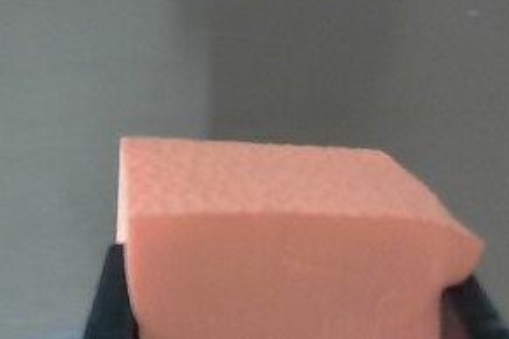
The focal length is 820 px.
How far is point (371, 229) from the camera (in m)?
0.126
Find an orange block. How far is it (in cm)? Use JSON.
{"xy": [289, 268], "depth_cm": 12.5}
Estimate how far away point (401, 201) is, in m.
0.136
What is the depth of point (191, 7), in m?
0.291
